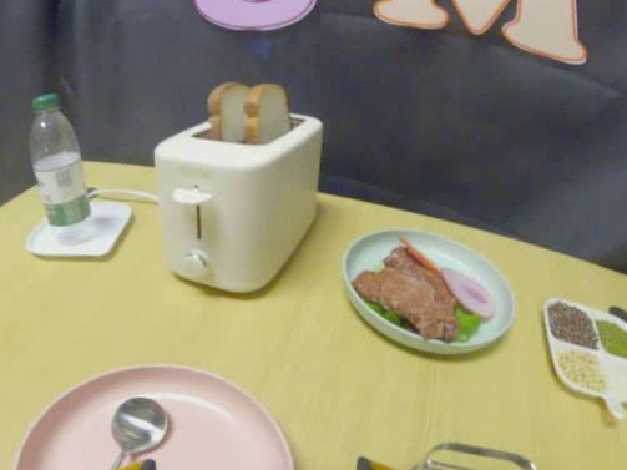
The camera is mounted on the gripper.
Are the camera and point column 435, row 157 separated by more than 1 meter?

No

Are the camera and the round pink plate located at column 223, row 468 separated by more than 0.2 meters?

Yes

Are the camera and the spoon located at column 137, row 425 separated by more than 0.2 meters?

Yes

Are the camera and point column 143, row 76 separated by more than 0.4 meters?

Yes

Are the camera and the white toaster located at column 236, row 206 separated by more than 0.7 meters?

No

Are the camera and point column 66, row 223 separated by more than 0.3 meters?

Yes

